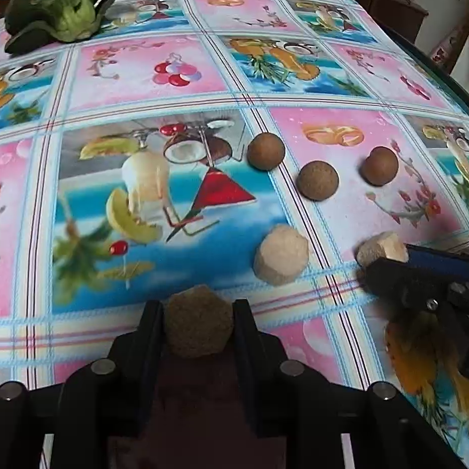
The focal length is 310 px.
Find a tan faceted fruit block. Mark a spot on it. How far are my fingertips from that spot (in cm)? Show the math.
Where the fingertips would meet: at (194, 313), depth ≈ 13.1 cm
Tan faceted fruit block: at (198, 322), depth ≈ 10.9 cm
Ahead = object depth − fingertip depth = 10.9 − 13.1 = -2.2 cm
Right of the fingertips ≈ 0.2 cm
Down from the fingertips ≈ -0.2 cm
Straight-line distance = √(ahead² + right² + down²) = √((-2.2)² + 0.2² + (-0.2)²) = 2.2 cm
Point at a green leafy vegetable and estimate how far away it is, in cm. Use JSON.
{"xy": [62, 10], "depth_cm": 22.8}
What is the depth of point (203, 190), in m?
0.16
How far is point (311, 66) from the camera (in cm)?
25.5
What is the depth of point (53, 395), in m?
0.07
